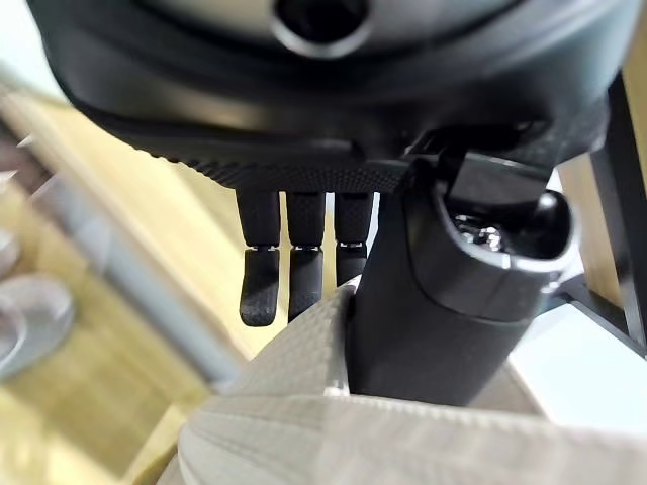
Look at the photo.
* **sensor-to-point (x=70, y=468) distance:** 365mm.
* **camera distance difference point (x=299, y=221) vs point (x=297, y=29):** 108mm.
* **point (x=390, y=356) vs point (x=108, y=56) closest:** Point (x=108, y=56).
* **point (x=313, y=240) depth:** 156mm.
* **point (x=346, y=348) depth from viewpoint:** 83mm.
